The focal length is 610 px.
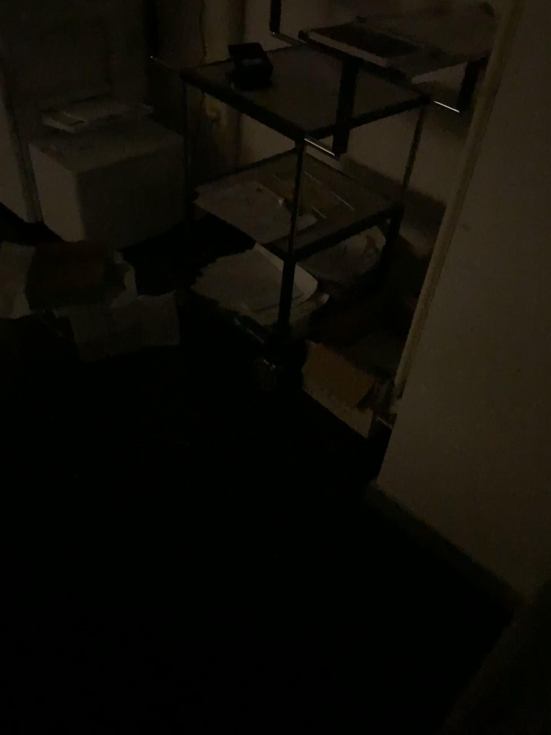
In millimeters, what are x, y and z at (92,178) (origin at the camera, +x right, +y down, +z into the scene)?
(-700, -697, 2348)

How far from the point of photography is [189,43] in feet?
8.44

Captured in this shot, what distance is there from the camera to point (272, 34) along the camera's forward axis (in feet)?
7.54

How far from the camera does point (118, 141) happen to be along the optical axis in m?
2.49

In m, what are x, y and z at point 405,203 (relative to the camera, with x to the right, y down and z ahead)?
(0.46, -0.55, 2.17)

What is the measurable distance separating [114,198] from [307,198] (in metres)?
0.92

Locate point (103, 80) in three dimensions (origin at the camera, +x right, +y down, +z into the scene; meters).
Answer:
(-0.72, -1.17, 2.56)

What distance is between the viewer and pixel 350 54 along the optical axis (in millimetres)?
1234

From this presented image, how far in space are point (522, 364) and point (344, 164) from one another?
1.17m

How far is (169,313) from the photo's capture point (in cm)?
233

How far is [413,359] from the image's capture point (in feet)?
4.77

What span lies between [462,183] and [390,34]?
43 cm

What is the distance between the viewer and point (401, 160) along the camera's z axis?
213 centimetres

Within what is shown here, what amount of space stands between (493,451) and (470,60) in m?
0.86

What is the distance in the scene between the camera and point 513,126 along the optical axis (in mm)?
1006

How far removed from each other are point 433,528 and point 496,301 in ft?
2.43

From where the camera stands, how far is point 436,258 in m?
1.31
